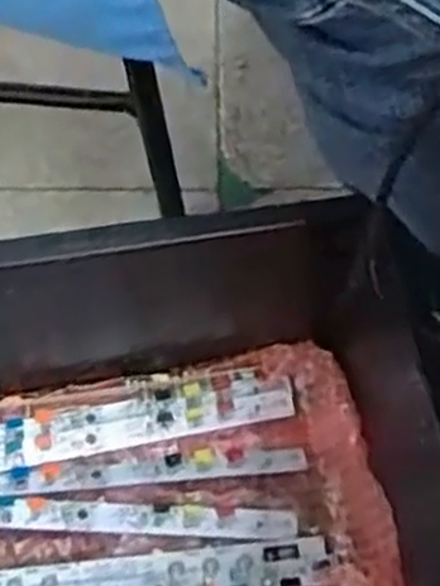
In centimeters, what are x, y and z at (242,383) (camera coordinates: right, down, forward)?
(1.7, 7.1, 74.6)

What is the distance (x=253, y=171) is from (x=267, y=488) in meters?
0.290

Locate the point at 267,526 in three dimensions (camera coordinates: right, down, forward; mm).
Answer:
(35, 174, 708)

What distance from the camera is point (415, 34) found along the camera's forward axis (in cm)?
35.1

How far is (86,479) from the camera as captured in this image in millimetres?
717

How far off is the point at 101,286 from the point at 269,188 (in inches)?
7.28

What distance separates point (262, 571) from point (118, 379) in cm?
18.3

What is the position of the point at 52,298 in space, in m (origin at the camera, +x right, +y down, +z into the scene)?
(-0.139, 0.004, 0.770)

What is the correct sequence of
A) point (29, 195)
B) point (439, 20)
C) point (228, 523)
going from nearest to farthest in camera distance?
point (439, 20)
point (228, 523)
point (29, 195)

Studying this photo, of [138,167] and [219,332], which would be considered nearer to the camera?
[219,332]

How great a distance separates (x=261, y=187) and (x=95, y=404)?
0.256m

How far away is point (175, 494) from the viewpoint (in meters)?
0.716

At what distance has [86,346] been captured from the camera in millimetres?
759

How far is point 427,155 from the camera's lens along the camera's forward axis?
434 mm

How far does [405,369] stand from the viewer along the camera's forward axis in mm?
705

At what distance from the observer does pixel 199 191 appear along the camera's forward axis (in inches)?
33.19

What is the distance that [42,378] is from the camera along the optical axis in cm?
74.7

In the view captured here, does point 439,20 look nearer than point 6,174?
Yes

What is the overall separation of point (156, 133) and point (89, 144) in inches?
6.70

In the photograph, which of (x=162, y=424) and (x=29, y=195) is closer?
(x=162, y=424)

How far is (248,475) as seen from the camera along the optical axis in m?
0.729

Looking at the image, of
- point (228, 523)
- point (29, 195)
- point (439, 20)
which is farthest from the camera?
point (29, 195)

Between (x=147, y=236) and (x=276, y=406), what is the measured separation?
0.236 m
